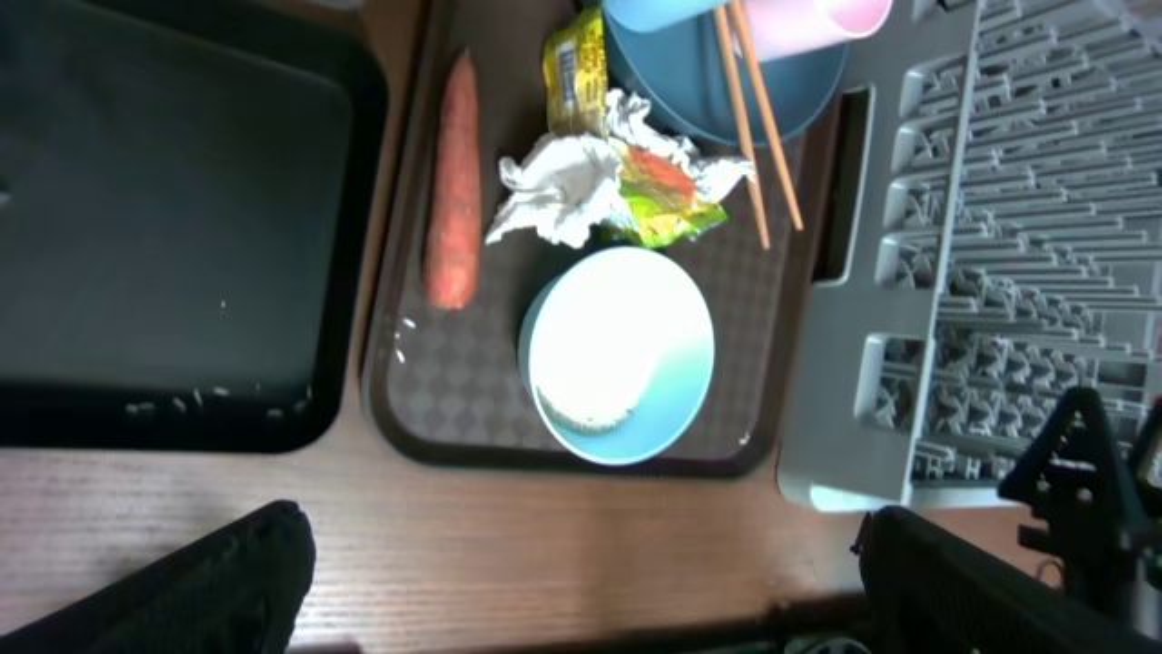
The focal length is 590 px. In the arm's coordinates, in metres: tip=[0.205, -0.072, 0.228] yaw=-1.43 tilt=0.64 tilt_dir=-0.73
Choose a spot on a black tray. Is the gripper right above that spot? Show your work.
Black tray: pixel (164, 217)
Where the gripper would land: (352, 369)
Error right in the picture ≈ -0.078 m
Error up in the picture ≈ 0.072 m
Picture right, in the arm's axes = (cos(yaw), sin(yaw)) = (cos(-1.43), sin(-1.43)) = (0.140, -0.990)
Picture up, in the arm's axes = (-sin(yaw), cos(yaw)) = (0.990, 0.140)
Move = error right × picture right + error up × picture up = -0.078 × (0.140, -0.990) + 0.072 × (0.990, 0.140) = (0.060, 0.087) m
New position = tip + move = (0.205, -0.072) + (0.060, 0.087) = (0.265, 0.015) m
Distance to move = √(0.060² + 0.087²) = 0.106 m
Lined up (within 0.02 m)? 0.106 ≥ 0.02, so no
